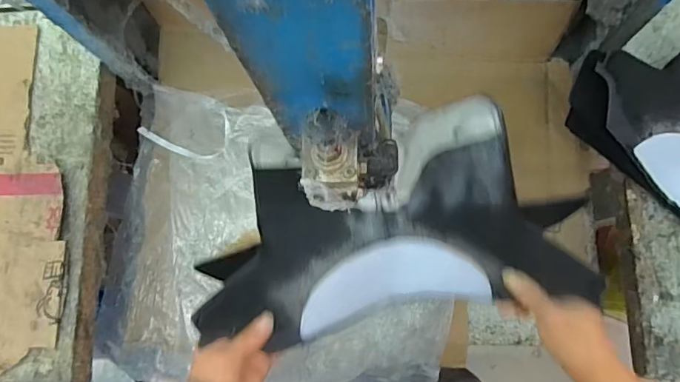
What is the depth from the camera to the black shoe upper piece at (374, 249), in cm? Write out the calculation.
Opposite edges: (200, 333), (603, 277)
Actual size across the line of sight ≈ 38.3 cm
Size in pixels = sqrt((603 - 200)^2 + (333 - 277)^2) = 407 px
Focal length ≈ 460 px
Distance from the camera = focal length * actual size / size in pixels = 460 * 38.3 / 407 = 43.3 cm
